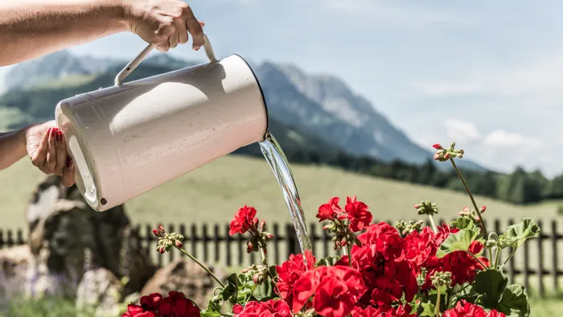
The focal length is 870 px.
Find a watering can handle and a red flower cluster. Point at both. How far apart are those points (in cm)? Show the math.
Watering can handle: at (146, 52), depth ≈ 134.8 cm
Red flower cluster: at (384, 266), depth ≈ 124.6 cm
Gap in the image plane ≈ 47.7 cm
Depth gap = 134.8 - 124.6 = 10.2 cm
Distance = √(gap in the image plane² + depth gap²) = √(47.7² + 10.2²) = 48.8 cm
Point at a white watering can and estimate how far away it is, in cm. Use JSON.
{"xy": [159, 126], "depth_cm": 131.2}
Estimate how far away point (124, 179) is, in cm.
130.6
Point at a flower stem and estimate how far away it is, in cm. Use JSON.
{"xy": [472, 201], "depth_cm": 133.0}
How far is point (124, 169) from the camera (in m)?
1.299
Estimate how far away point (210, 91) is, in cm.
134.7
